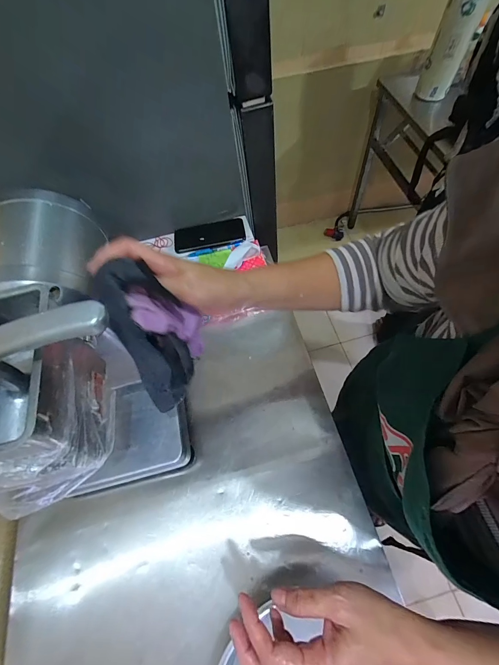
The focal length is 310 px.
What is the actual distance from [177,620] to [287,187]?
1.798 meters

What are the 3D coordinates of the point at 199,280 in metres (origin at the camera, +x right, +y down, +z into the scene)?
(-0.051, -0.055, 0.311)

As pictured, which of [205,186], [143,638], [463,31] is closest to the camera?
[143,638]

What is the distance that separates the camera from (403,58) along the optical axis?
1.118 meters

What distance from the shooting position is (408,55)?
109.4 centimetres

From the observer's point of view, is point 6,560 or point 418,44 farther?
point 418,44

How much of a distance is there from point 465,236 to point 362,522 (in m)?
0.489

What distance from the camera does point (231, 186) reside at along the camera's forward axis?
0.704m

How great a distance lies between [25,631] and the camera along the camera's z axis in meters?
0.491

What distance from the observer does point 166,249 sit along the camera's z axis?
701mm

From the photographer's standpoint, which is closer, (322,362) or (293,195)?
(322,362)

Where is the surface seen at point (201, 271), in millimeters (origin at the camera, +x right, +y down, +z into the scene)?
(-50, -65, 317)

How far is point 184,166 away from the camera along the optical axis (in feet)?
2.145

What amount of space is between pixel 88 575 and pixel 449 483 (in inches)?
22.14

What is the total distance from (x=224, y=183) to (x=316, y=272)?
453mm

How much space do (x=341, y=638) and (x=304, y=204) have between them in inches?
71.22

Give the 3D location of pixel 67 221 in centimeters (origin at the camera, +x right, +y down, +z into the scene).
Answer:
(-26.2, -16.1, 43.0)

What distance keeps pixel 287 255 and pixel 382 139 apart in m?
0.637

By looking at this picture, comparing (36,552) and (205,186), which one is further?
(205,186)

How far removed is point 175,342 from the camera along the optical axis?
332 millimetres

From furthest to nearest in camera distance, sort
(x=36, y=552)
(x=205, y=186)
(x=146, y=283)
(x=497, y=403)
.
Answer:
(x=205, y=186)
(x=36, y=552)
(x=146, y=283)
(x=497, y=403)

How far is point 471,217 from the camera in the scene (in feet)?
0.721

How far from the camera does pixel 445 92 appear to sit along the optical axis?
975mm
